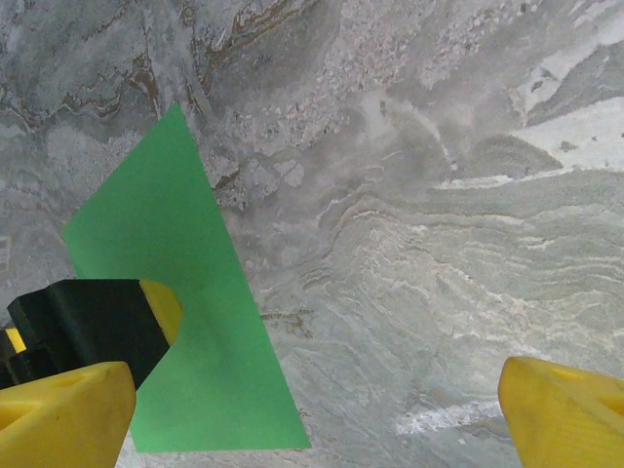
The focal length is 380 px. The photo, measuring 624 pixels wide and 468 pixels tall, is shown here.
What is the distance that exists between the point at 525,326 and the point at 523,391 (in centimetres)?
4.6

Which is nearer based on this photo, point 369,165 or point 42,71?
point 369,165

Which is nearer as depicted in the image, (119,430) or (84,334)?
(119,430)

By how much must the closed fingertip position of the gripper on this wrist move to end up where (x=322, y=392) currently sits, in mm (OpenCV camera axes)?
(3, 40, 87)

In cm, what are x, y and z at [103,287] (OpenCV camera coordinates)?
(-9.2, 2.3, 16.5)

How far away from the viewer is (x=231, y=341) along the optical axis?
0.702 ft

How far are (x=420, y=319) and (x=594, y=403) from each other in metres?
0.08

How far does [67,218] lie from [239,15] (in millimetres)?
238

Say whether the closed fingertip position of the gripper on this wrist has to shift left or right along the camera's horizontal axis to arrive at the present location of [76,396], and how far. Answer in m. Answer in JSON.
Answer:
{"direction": "left", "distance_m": 0.048}

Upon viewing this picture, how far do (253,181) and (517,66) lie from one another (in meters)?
0.12

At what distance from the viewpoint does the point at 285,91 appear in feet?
0.54

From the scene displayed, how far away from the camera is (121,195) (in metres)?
0.26

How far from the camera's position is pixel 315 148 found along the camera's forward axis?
161 mm

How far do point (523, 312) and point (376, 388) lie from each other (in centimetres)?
6.9

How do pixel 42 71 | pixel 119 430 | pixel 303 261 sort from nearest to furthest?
pixel 119 430 → pixel 303 261 → pixel 42 71

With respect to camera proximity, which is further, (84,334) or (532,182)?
(84,334)

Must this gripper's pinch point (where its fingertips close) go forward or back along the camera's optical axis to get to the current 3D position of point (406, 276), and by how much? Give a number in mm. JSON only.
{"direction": "forward", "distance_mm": 53}

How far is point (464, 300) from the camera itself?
0.13m

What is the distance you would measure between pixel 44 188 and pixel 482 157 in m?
0.36

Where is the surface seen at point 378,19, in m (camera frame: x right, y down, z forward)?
(0.024, -0.078, 0.137)

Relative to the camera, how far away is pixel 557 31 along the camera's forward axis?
0.11 meters

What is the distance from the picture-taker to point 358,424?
17.1 centimetres

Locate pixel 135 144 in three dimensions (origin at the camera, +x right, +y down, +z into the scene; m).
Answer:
(-0.113, -0.057, 0.239)

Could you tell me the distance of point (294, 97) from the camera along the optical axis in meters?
0.16

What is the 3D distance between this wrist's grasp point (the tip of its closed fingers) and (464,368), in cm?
7.2

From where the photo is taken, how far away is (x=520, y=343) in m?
0.13

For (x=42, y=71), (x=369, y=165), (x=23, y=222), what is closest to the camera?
(x=369, y=165)
